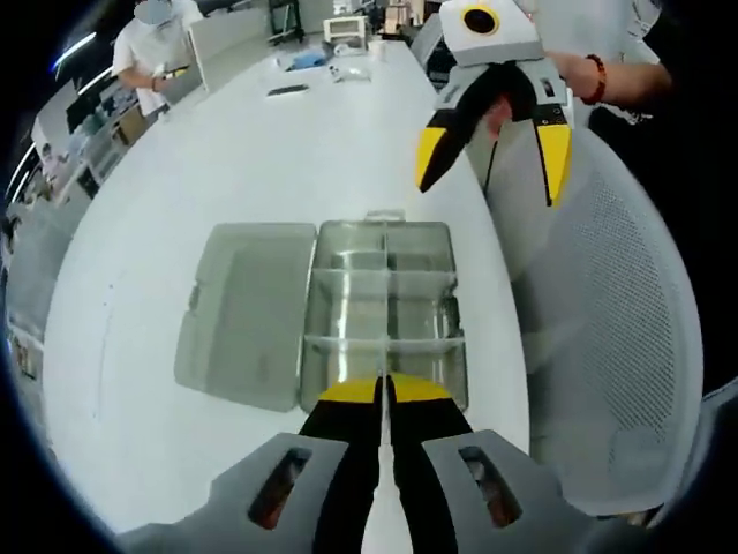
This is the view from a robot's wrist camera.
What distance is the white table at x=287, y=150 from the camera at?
~35.0 cm
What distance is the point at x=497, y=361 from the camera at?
~20.0 cm
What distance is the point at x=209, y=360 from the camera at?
~16.0 cm
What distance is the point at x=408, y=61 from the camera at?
~68.5 cm
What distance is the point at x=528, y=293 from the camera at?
~25.2 cm
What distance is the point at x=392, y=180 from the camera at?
~31.1 cm
